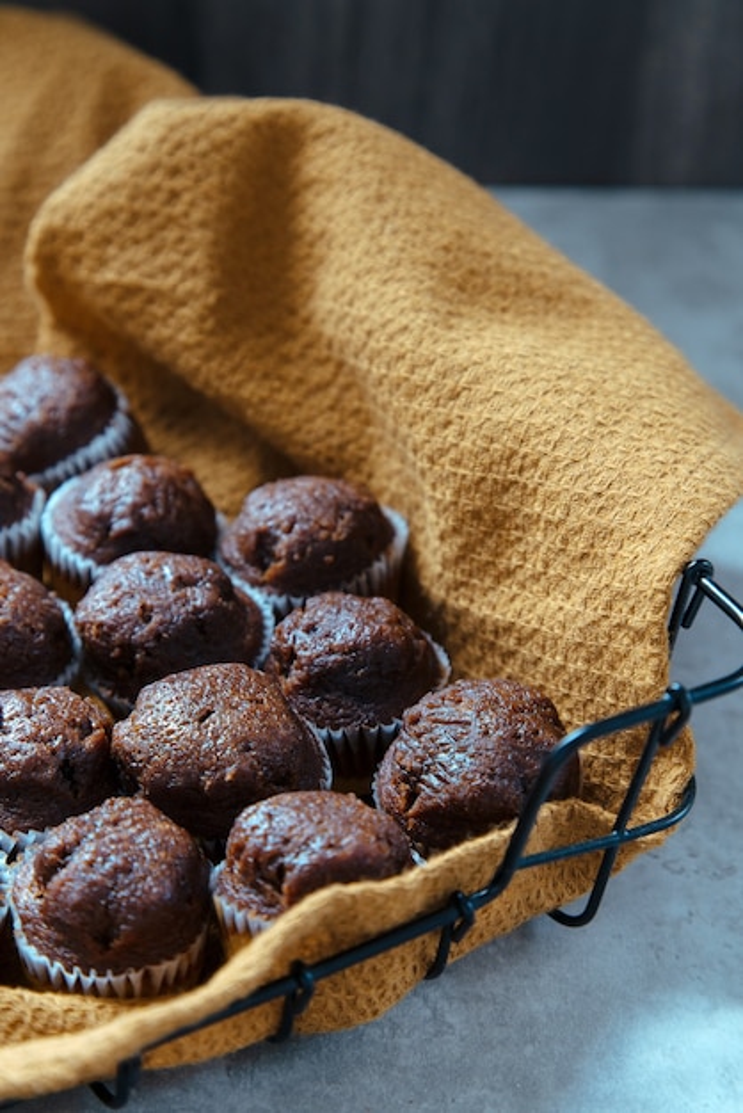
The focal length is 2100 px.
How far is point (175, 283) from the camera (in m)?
0.601
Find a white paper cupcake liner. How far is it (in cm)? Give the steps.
Pixel: (107, 978)
Edges: (22, 964), (194, 975)
Span in pixels = √((194 - 22)² + (975 - 964)²) = 172 px
True span ≈ 3.8 cm
Depth = focal length × true span / span in pixels = 2100 × 3.8 / 172 = 46.4 cm
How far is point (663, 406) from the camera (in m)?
0.527
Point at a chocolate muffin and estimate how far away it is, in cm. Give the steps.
Pixel: (215, 745)
Edges: (112, 745), (324, 749)
Span in pixels = √((324 - 112)² + (749 - 745)²) = 212 px
True span ≈ 4.9 cm
Depth = focal length × true span / span in pixels = 2100 × 4.9 / 212 = 48.5 cm
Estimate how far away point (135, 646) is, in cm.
52.1
